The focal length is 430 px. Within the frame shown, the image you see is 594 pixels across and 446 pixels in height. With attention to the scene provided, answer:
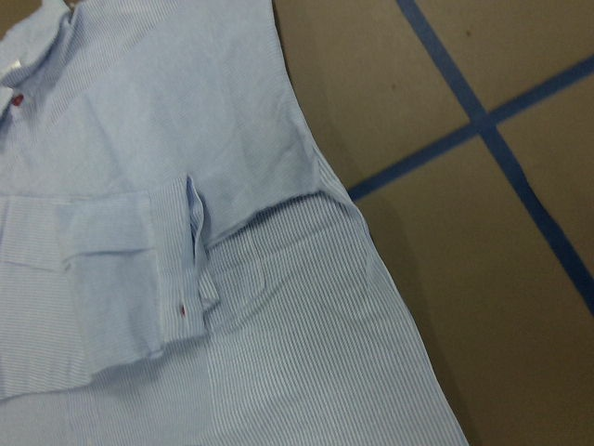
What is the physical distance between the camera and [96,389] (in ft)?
1.017

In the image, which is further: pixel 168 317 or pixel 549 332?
pixel 168 317

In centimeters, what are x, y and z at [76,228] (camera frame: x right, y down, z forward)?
(-16.1, 0.5, 31.2)

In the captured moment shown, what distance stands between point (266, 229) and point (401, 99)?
0.116 m

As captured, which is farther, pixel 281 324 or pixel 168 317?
pixel 168 317

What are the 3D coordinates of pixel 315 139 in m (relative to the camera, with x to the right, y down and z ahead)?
(0.011, -0.053, 0.276)

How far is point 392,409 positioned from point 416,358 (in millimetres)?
32

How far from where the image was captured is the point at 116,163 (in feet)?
1.066

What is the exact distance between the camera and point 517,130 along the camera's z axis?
0.236 m

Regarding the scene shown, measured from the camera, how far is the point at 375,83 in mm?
267

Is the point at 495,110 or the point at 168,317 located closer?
the point at 495,110

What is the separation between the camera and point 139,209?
1.010ft

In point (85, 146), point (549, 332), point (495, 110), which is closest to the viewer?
point (549, 332)

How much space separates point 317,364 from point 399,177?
12.2 centimetres

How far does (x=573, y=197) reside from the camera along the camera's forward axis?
0.223 metres

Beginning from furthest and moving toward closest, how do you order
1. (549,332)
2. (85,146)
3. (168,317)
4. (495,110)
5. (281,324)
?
(85,146)
(168,317)
(281,324)
(495,110)
(549,332)

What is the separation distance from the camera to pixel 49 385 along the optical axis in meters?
0.325

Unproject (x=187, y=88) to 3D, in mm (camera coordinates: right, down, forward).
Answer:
(-80, -96, 309)

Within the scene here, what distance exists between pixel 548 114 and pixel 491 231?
7.0cm

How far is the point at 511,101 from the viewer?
0.238m

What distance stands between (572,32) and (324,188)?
160 mm

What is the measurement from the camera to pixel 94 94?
344mm

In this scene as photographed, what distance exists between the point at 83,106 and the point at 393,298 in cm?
28.4
